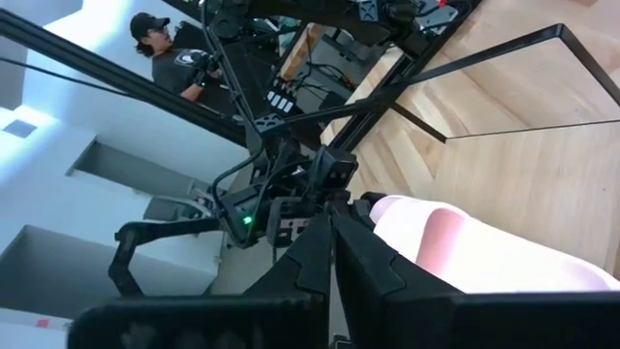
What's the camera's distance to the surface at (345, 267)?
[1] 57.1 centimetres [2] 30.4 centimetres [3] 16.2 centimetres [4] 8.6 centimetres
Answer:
4
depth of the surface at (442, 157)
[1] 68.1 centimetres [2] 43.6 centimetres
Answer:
2
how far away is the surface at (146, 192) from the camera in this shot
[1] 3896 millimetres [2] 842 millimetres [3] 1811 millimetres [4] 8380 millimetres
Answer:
1
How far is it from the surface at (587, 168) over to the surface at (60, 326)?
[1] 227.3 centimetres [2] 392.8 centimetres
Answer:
2
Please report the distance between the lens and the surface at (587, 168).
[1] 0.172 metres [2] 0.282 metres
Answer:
2
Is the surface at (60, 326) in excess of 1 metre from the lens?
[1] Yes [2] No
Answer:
1
